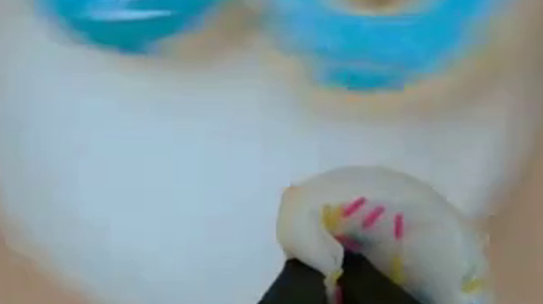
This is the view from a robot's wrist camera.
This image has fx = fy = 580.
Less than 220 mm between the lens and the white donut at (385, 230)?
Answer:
Yes.
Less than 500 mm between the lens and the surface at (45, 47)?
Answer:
Yes.
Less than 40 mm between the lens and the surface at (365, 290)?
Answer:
No.
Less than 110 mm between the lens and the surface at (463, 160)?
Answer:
No.
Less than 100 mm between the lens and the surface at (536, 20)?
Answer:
No.
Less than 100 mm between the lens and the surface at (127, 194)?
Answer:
No.
